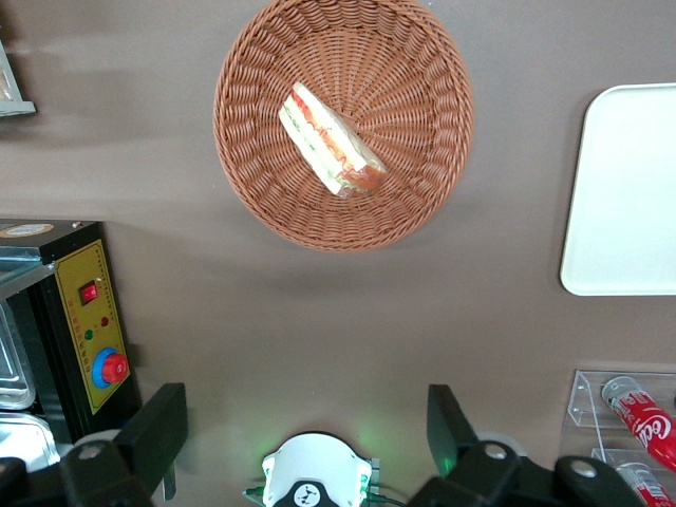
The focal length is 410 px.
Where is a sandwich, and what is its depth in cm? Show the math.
Location: (329, 139)
Edge pixels: (307, 162), (347, 125)
Span in the image = √((347 - 307)² + (162 - 125)²) = 54 px
Real span ≈ 5.6 cm
Depth = focal length · real span / span in the image = 410 · 5.6 / 54 = 42.5 cm
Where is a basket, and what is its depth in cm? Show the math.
Location: (423, 189)
Edge pixels: (213, 125), (472, 125)
Span in the image = 472 - 213 = 259 px
Real span ≈ 29.4 cm
Depth = focal length · real span / span in the image = 410 · 29.4 / 259 = 46.5 cm
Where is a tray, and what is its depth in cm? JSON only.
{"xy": [624, 189], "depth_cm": 51.2}
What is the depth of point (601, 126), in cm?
48.8
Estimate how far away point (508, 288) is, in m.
0.57
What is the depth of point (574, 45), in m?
0.46
